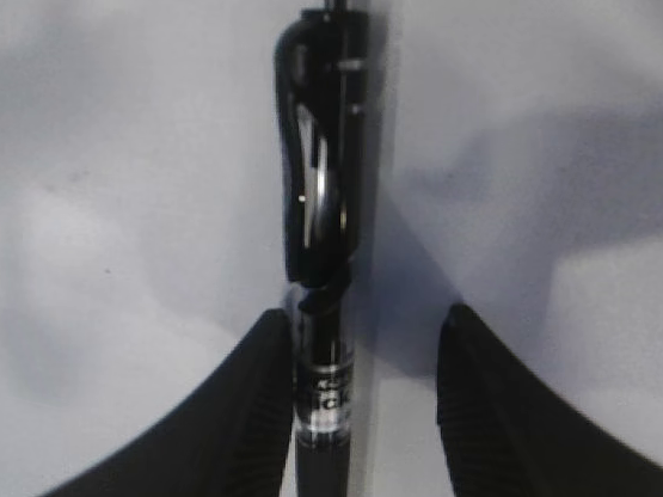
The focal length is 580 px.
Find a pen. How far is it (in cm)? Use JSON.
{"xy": [324, 238], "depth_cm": 10.3}
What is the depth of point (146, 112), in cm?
11.4
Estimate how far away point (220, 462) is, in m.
0.07
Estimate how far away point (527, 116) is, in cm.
10.6
